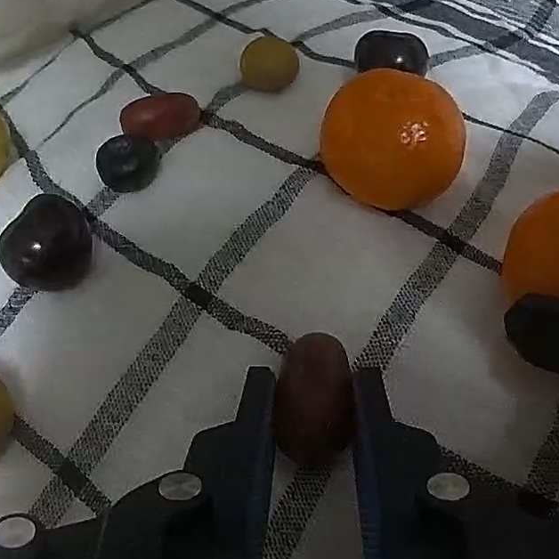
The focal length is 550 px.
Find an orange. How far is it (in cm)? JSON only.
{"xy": [395, 130], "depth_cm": 15.2}
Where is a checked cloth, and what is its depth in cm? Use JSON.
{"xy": [133, 355], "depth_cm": 13.8}
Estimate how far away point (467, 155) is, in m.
0.187
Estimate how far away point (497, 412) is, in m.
0.127
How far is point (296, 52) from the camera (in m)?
0.232
